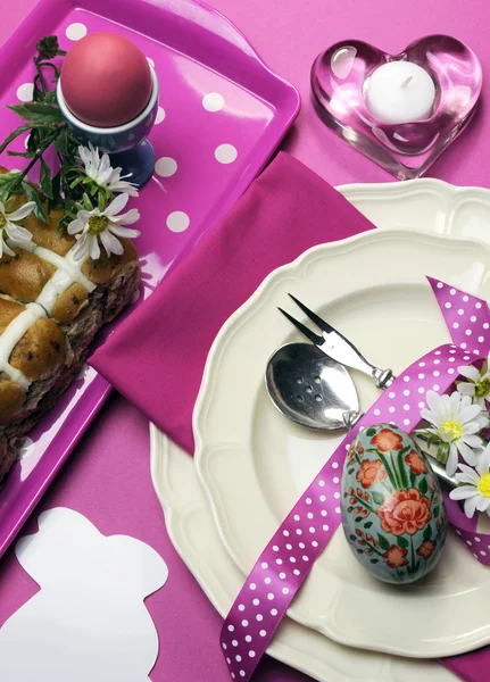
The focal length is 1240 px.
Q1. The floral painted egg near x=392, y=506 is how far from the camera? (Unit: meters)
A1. about 0.543 m

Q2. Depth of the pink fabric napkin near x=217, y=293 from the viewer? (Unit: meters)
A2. about 0.628 m

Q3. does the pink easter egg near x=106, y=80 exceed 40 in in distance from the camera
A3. no

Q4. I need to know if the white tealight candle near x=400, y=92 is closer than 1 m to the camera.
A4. yes

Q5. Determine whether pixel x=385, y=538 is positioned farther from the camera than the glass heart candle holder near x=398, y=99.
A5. no

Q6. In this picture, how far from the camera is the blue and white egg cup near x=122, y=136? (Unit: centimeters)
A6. about 61.3 cm

